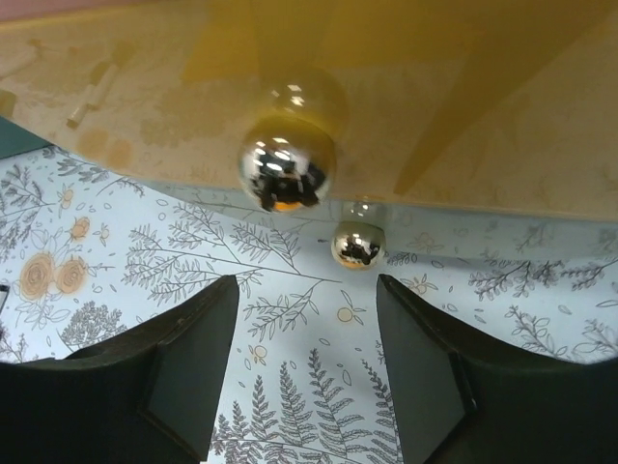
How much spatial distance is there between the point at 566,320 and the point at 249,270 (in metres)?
0.17

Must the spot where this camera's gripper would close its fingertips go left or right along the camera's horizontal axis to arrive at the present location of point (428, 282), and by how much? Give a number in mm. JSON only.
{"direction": "right", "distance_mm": 64}

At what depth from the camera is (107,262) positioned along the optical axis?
0.29 m

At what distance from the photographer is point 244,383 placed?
22.3 cm

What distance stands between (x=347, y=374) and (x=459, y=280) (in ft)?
0.25

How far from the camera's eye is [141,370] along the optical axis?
0.07 meters

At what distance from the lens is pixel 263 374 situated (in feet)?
0.72

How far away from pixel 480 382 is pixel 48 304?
0.34m

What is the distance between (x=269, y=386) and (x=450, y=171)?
17.1 centimetres

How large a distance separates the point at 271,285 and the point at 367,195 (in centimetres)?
13.0

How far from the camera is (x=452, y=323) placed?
93 mm

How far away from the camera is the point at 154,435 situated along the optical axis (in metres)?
0.07

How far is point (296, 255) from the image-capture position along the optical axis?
0.23 metres

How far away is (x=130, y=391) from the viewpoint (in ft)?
0.20

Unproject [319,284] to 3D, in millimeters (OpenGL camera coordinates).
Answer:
(6, -28, -223)

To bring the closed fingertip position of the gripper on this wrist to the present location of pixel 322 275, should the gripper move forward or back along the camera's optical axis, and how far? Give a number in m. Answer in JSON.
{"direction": "forward", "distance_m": 0.074}

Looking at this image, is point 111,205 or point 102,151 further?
point 111,205

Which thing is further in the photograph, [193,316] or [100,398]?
[193,316]

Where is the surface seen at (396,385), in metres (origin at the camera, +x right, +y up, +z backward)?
(0.026, -0.045, -0.115)

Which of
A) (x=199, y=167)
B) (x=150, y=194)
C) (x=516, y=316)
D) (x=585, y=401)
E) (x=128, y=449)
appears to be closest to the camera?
(x=585, y=401)

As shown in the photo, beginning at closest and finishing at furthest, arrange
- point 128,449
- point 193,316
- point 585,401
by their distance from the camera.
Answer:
point 585,401, point 128,449, point 193,316

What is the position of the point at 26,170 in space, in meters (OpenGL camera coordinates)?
(-0.267, 0.062, -0.354)

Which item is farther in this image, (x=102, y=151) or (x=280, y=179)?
(x=102, y=151)

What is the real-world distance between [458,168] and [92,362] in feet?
0.28

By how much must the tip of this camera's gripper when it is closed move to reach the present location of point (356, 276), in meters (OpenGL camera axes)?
(0.028, -0.004, -0.067)

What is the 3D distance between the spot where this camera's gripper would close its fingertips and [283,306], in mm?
82

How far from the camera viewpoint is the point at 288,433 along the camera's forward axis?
20.6cm
